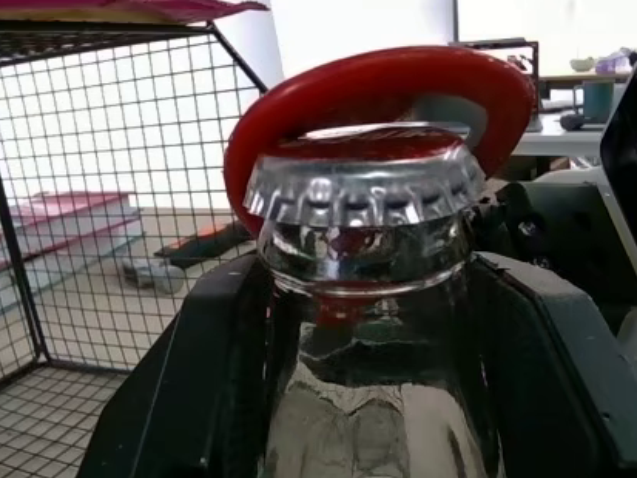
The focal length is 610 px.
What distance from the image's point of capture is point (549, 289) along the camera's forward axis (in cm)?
8.1

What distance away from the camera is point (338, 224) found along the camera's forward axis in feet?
0.26

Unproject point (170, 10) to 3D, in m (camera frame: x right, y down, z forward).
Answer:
(-0.060, -0.093, 0.246)

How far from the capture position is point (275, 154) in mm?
80

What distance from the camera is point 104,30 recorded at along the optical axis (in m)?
0.23

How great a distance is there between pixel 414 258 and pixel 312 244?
1.4 centimetres

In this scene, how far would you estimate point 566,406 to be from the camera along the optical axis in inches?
2.50

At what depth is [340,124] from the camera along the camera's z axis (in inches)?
3.13

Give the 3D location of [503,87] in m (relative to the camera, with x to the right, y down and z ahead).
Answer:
(0.024, -0.020, 0.080)

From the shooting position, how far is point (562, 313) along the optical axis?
74mm

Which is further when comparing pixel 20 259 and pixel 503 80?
pixel 20 259

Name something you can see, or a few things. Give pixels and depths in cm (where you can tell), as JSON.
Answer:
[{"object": "glass bottle", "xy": [360, 369]}, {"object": "red bottle opener", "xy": [375, 108], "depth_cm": 7.8}]

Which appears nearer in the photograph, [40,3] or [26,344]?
[40,3]

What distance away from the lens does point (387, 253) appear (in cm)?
8.0

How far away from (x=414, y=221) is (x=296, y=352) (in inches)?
0.97

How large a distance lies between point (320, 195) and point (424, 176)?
0.55 inches

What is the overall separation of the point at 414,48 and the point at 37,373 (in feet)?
1.40

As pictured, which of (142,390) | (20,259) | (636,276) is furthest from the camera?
(20,259)
